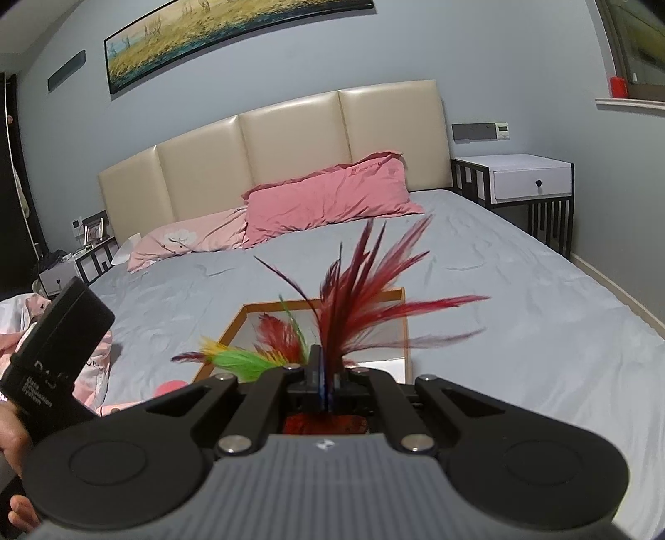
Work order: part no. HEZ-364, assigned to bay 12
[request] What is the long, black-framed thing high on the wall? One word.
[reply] Painting
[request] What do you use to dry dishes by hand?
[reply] A dish towel
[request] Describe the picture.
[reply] A black gripper holds red, green and yellow feathers in front of a bed with a cream headboard, grey sheet and pink pillows.
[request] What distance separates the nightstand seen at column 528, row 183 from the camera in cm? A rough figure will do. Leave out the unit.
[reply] 104
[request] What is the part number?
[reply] HEZ-364
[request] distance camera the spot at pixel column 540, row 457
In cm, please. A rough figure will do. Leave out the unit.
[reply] 4
